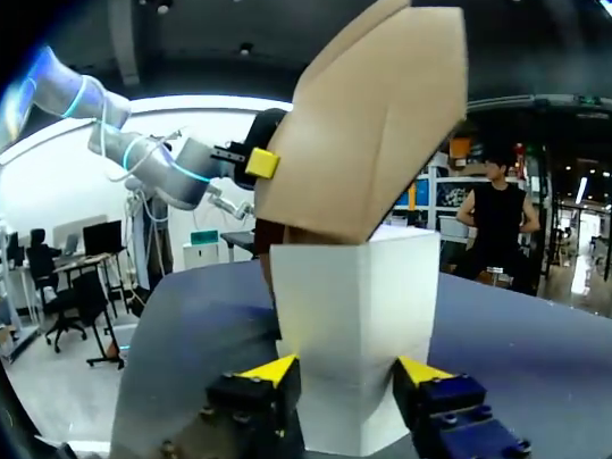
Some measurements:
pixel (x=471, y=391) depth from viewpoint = 5.1 cm
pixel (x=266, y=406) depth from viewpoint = 6.2 cm
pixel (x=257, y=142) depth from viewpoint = 28.9 cm
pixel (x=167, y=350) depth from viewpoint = 23.0 cm
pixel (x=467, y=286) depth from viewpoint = 43.7 cm
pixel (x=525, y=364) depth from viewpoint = 14.3 cm
